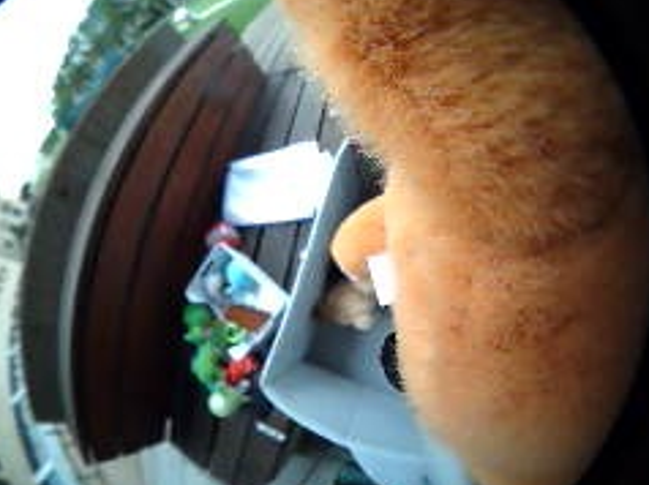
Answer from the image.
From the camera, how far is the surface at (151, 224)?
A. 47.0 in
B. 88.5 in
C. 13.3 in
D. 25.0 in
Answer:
D
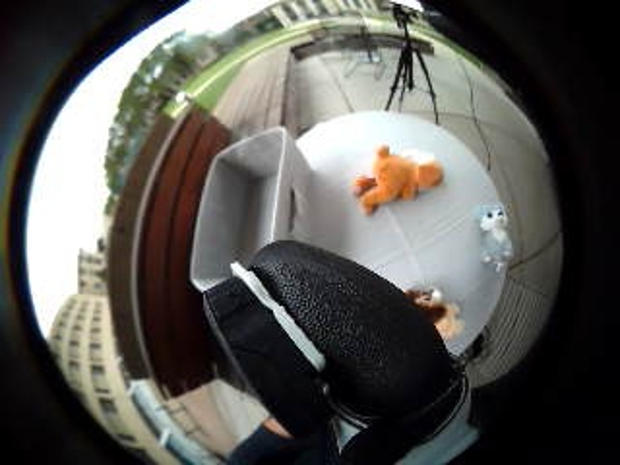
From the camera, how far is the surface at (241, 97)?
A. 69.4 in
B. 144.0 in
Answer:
A
